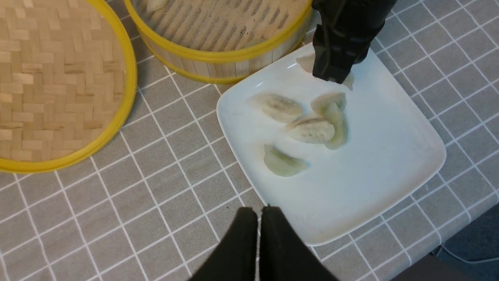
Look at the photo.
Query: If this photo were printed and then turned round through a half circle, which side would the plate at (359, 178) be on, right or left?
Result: left
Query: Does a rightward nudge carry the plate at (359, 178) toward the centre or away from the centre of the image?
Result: away from the centre
